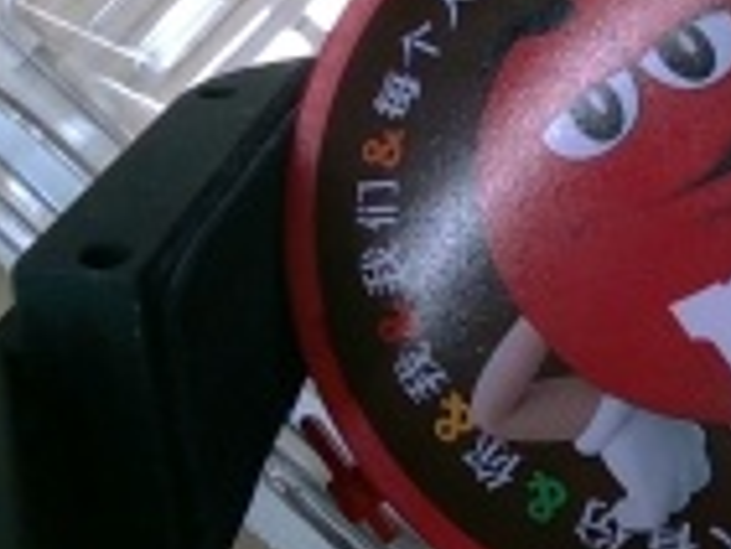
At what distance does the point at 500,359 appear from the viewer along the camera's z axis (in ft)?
0.254

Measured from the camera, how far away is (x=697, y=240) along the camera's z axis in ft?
0.244

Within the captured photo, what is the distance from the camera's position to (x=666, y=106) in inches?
2.96

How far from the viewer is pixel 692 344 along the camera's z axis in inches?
2.92

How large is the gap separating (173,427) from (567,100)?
0.108 feet

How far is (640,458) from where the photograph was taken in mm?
75

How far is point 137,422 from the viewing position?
7.3 centimetres

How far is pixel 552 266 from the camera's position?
0.251ft

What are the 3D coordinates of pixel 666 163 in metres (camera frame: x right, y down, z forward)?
(0.021, -0.008, 0.075)

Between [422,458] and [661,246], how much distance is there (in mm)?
22

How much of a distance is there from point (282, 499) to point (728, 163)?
0.379 feet

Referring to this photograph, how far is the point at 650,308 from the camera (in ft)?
0.245

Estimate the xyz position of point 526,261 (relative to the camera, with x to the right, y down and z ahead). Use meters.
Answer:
(0.011, -0.001, 0.077)

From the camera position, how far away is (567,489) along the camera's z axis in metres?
0.077

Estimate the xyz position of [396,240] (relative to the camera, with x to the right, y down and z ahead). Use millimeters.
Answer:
(2, -2, 80)

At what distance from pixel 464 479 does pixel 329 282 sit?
0.017m
